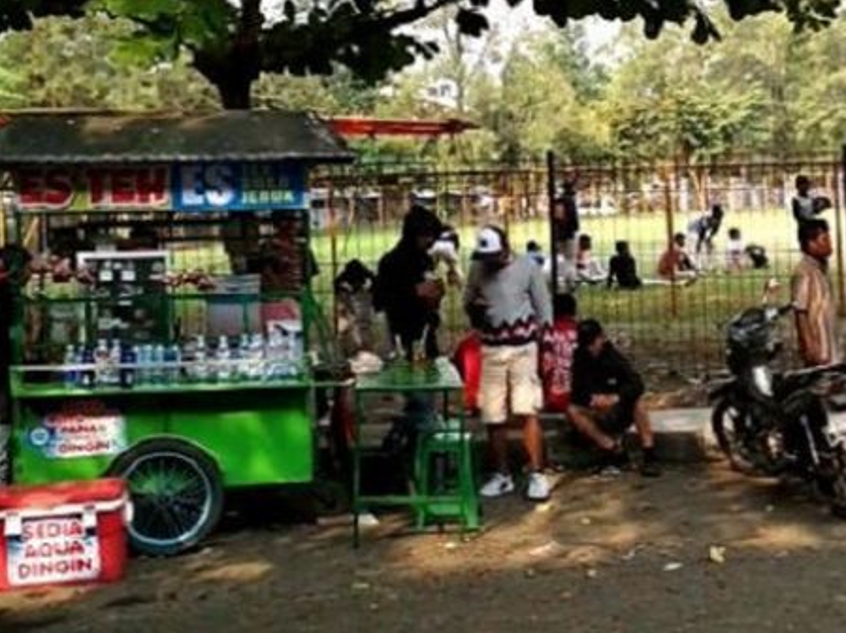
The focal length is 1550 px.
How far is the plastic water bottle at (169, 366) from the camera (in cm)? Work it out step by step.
Edges: (170, 343), (170, 384)
True size ≈ 22.1 cm
Size in pixels = 384 − 343 = 41 px
Distance from the camera = focal length × true size / size in pixels = 1550 × 22.1 / 41 = 835.5 cm
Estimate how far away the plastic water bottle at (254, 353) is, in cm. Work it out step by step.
Edges: (255, 333), (253, 380)
True size ≈ 25.6 cm
Size in pixels = √((255 − 253)² + (380 − 333)²) = 47 px
Distance from the camera = focal length × true size / size in pixels = 1550 × 25.6 / 47 = 844.3 cm
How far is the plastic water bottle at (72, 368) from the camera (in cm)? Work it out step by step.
Edges: (72, 344), (74, 387)
True size ≈ 23.2 cm
Size in pixels = √((74 − 72)² + (387 − 344)²) = 43 px
Distance from the camera = focal length × true size / size in pixels = 1550 × 23.2 / 43 = 836.3 cm
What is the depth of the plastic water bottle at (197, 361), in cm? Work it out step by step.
Edges: (198, 335), (197, 382)
True size ≈ 25.2 cm
Size in pixels = √((198 − 197)² + (382 − 335)²) = 47 px
Distance from the camera = focal length × true size / size in pixels = 1550 × 25.2 / 47 = 831.1 cm
